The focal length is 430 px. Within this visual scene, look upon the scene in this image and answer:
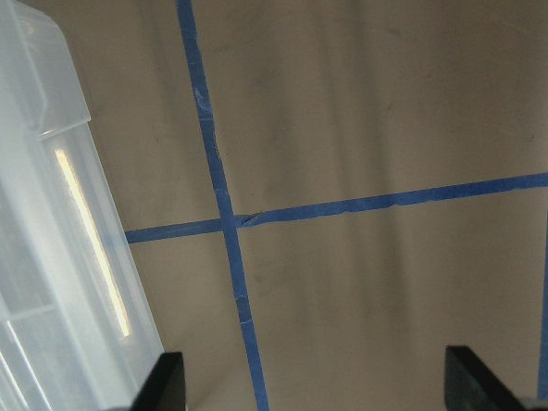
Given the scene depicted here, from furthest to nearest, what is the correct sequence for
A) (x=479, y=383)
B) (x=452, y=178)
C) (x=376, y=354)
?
1. (x=376, y=354)
2. (x=452, y=178)
3. (x=479, y=383)

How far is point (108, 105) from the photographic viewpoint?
0.954 ft

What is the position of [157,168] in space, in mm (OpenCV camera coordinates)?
(-82, -26, 304)

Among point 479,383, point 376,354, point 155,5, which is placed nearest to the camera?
point 479,383

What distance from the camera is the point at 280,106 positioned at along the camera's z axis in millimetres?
290

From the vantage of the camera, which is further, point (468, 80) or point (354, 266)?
point (354, 266)

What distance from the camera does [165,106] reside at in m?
0.29

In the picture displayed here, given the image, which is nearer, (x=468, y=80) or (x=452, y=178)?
(x=468, y=80)

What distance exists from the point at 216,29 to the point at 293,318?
0.720ft

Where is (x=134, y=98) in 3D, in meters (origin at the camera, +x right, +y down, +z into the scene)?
(-0.093, -0.072, 0.289)

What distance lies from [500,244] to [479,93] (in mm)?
114

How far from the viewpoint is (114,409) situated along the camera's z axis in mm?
333

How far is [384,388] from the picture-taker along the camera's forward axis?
0.36m

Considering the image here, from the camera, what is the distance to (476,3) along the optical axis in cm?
26.8

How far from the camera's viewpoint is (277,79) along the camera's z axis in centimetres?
28.5

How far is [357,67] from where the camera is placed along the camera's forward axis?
281 millimetres

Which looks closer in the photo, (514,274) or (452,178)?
(452,178)

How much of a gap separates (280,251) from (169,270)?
8.5 centimetres

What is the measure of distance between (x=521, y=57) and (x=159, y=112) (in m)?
0.24

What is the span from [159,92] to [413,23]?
6.71 inches

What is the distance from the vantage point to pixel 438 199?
1.012 ft

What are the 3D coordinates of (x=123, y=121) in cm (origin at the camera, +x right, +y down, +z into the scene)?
(-10.2, -5.7, 29.4)

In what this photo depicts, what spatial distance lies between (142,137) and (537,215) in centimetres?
28.8
